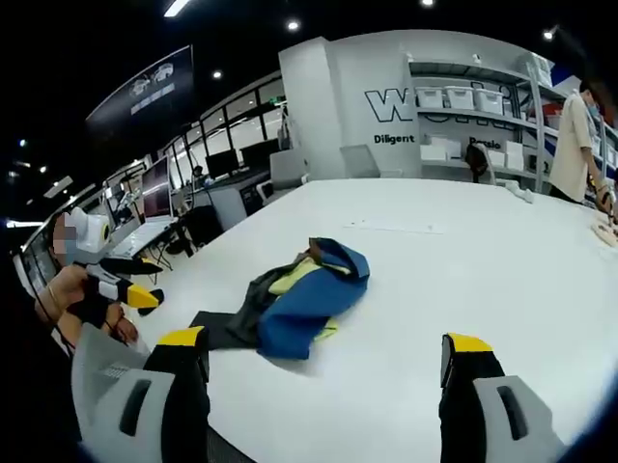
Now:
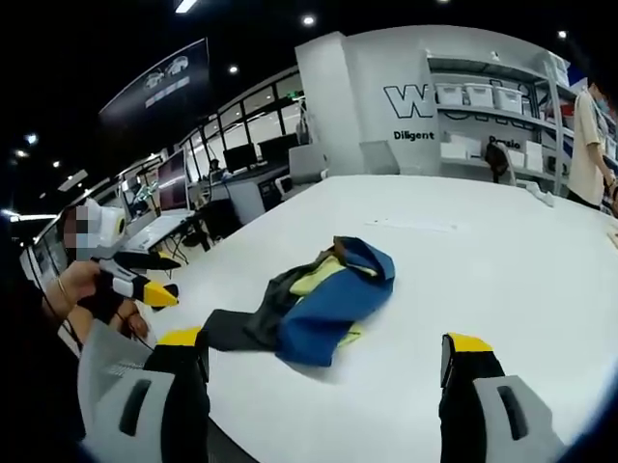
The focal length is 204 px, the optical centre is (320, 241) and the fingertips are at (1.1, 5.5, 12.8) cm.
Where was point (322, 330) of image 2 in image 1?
[298, 326]
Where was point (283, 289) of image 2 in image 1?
[262, 290]
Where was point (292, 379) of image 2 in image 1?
[272, 374]
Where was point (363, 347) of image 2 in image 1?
[339, 342]
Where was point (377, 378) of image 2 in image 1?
[353, 370]
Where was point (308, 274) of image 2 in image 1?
[286, 274]
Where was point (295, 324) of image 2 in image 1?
[273, 321]
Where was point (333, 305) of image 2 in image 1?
[309, 302]
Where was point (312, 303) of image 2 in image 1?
[289, 301]
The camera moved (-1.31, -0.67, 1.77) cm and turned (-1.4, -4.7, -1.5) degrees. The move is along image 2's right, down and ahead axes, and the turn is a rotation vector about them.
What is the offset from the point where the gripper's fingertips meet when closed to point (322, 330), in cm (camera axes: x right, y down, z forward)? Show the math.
Match in image 1: (298, 326)
Lens distortion: small
Corrected for the turn = (298, 326) rotated by (1.4, 4.7, 1.5) degrees = (313, 319)
Parallax in y = 319 − 330 = -11 px
Pixels from centre = 319 − 241 = 78 px
Depth = (focal length × move down − pixels from centre × move ahead) / parallax = (204 × (-0.67) − 78 × 1.77) / (-11) = (-136.68 − 138.06) / (-11) = -274.74 / (-11) = 25.0 cm
Right of the camera ≈ 0.2 cm
Down from the camera ≈ 11.7 cm
From the fingertips = (right, down, depth) − fingertips = (0.2, 11.7, 25.0) − (1.1, 5.5, 12.8) = (-0.9, 6.2, 12.2) cm
Would the fingertips close on that exact spot? no
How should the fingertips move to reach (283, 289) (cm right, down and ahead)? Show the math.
Match in image 1: (262, 290)
Lens distortion: small
Corrected for the turn = (262, 290) rotated by (1.4, 4.7, 1.5) degrees = (279, 283)
Parallax in y = 283 − 289 = -6 px, too small to triangulate
Depth ≈ 33.2 cm
Right of the camera ≈ -6.3 cm
Down from the camera ≈ 8.1 cm
From the fingertips = (right, down, depth) − fingertips = (-6.3, 8.1, 33.2) − (1.1, 5.5, 12.8) = (-7.4, 2.6, 20.4) cm
Would the fingertips close on that exact spot? no
